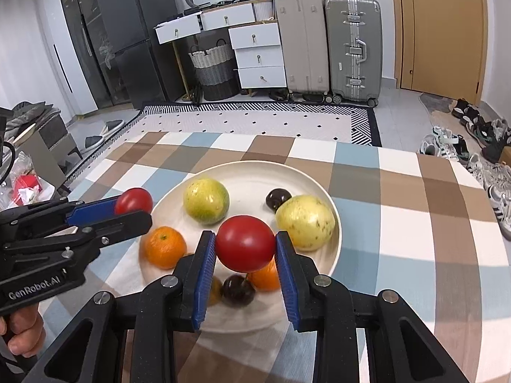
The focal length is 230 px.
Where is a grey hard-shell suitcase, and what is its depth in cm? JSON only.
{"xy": [355, 33], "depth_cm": 101.1}
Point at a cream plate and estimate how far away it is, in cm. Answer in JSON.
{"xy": [249, 182], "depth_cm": 27.6}
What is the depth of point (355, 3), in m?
0.877
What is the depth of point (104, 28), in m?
1.582
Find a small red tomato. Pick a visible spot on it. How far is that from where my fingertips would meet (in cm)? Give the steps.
Where the fingertips would meet: pixel (246, 245), depth ≈ 12.9 cm
Small red tomato: pixel (245, 243), depth ≈ 10.8 cm
Ahead = object depth - fingertip depth = 10.8 - 12.9 = -2.1 cm
Right of the fingertips ≈ -0.1 cm
Down from the fingertips ≈ -0.7 cm
Straight-line distance = √(ahead² + right² + down²) = √((-2.1)² + (-0.1)² + (-0.7)²) = 2.2 cm
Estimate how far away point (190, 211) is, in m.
0.222
